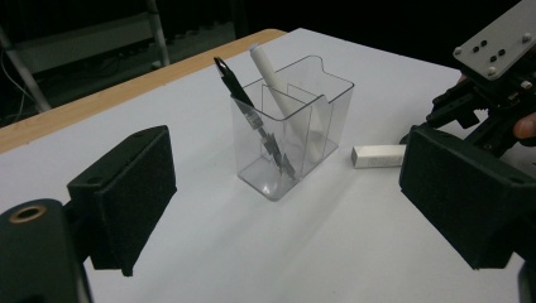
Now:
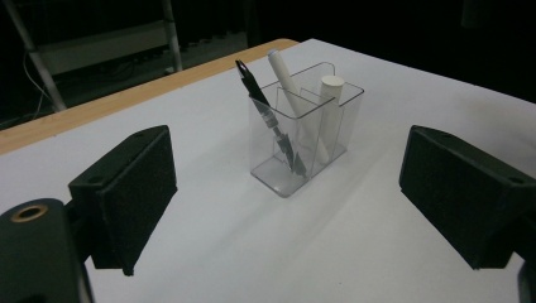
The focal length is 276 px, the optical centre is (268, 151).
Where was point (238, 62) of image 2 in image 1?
[216, 59]
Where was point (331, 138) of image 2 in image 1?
[321, 136]
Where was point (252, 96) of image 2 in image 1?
[234, 96]
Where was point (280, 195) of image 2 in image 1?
[269, 198]
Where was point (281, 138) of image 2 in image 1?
[267, 139]
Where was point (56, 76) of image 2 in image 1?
[37, 74]
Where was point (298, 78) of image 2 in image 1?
[284, 74]
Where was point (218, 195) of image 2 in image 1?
[204, 200]
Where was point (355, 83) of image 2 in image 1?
[345, 77]
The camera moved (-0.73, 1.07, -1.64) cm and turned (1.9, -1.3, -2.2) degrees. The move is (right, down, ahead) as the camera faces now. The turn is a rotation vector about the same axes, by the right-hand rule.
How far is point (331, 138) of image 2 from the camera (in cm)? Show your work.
Same point in image 1: (321, 136)
Lens distortion: small
With the camera's turn undone = (321, 136) rotated by (-1.9, 1.3, 2.2) degrees = (328, 147)
Disparity in y = 147 − 138 = 9 px, too small to triangulate
Depth ≈ 30.5 cm
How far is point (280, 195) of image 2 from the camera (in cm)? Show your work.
Same point in image 1: (269, 198)
Lens distortion: small
With the camera's turn undone = (269, 198) rotated by (-1.9, 1.3, 2.2) degrees = (273, 208)
Disparity in y = 208 − 195 = 13 px
Pixels from centre = 208 − 151 = 57 px
Depth = (focal length × move down − pixels from centre × move ahead) ÷ disparity = (276 × 1.07 − 57 × (-1.64)) ÷ 13 = (295.32 − (-93.48)) ÷ 13 = 388.8 ÷ 13 = 29.9 cm
